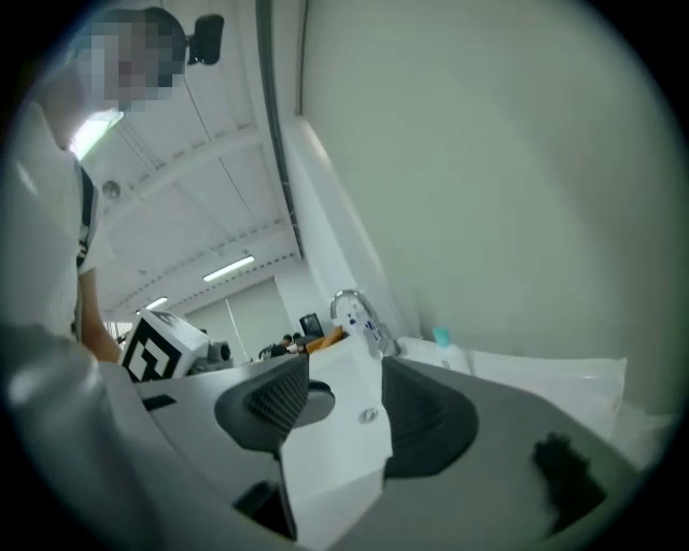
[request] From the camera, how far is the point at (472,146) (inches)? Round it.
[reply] around 10 inches
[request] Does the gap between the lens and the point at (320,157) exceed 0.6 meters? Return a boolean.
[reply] true
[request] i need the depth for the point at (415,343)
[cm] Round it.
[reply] around 41 centimeters
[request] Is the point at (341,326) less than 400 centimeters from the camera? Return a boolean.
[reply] true
